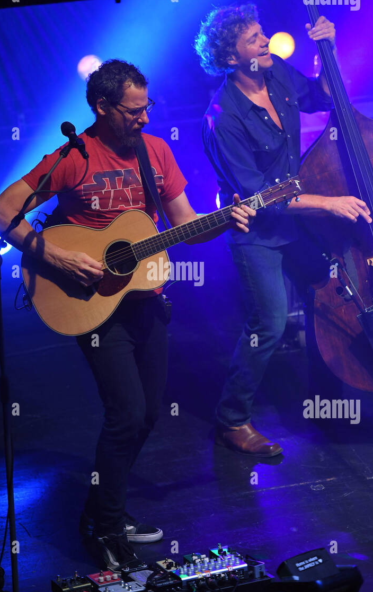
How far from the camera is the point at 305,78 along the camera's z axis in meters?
4.78

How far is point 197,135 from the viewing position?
337 inches

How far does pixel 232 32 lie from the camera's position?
4433 mm

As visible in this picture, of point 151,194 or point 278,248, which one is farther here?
point 278,248

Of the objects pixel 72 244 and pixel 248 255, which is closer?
pixel 72 244

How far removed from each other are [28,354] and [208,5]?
13.6 feet

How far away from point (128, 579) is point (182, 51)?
6.68 meters

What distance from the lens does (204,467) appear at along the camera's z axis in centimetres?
441

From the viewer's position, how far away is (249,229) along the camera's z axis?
4.37 metres

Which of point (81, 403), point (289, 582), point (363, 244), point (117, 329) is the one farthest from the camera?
point (81, 403)

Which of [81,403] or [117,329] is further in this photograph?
[81,403]

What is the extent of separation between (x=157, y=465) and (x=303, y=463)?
0.90 m

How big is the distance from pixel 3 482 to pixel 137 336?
154cm

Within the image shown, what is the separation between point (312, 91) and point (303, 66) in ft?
13.6

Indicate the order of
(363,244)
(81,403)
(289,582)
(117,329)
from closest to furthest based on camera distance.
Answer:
(289,582) → (117,329) → (363,244) → (81,403)

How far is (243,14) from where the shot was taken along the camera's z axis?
443 centimetres

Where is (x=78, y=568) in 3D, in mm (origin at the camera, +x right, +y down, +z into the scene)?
(-499, 1256, 3290)

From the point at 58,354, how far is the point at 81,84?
3.25 m

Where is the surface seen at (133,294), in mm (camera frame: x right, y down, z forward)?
(-254, -8, 3418)

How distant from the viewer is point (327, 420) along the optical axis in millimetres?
4995

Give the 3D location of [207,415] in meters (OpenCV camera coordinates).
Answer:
(0.16, 0.89, 5.33)

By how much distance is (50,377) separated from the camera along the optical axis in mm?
6465

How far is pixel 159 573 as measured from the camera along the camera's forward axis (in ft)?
9.62
